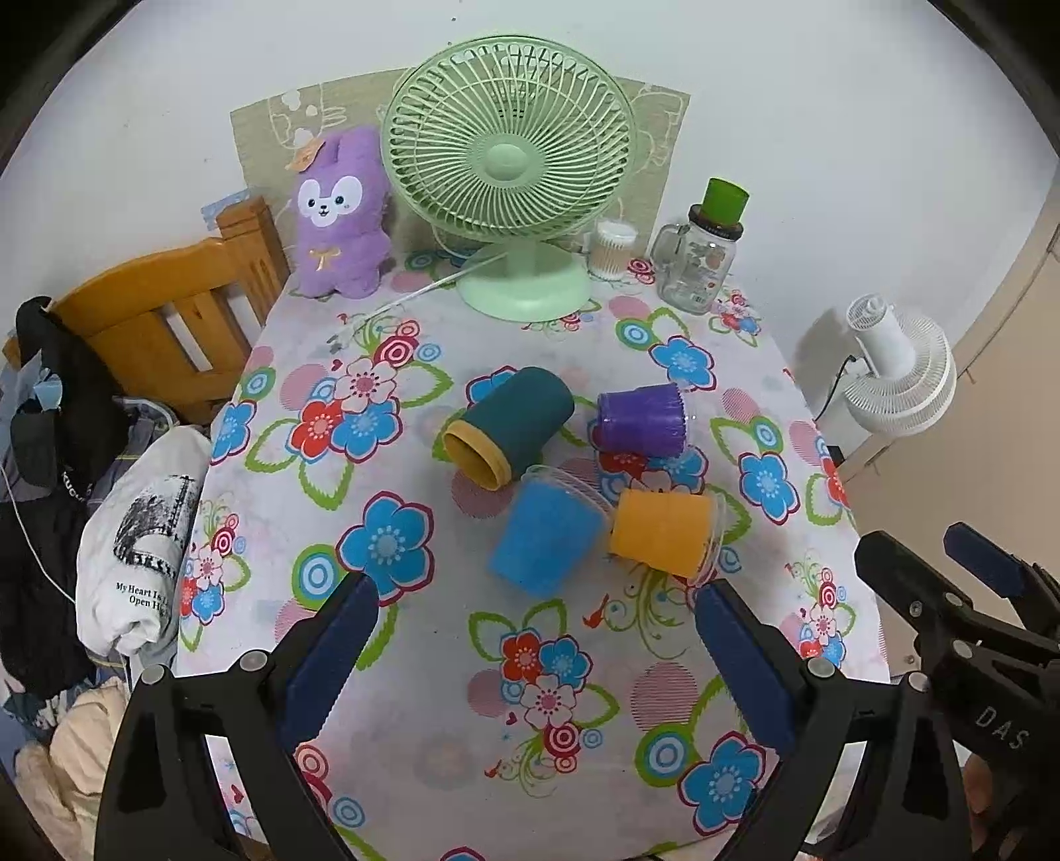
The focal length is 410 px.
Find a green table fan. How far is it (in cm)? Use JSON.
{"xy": [510, 165], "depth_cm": 25.9}
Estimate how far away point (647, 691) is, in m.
0.273
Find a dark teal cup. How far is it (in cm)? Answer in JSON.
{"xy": [510, 424], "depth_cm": 32.4}
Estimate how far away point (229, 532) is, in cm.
30.2
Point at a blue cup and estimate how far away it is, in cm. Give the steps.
Pixel: (546, 536)
Edges: (514, 585), (571, 493)
Span in pixels = sqrt((571 - 514)^2 + (585 - 493)^2) = 108 px
Real span ≈ 7.4 cm
Distance from the camera = focal length * real span / span in pixels = 410 * 7.4 / 108 = 28.1 cm
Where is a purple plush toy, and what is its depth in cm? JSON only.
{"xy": [338, 218], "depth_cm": 38.0}
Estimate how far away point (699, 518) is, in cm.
27.9
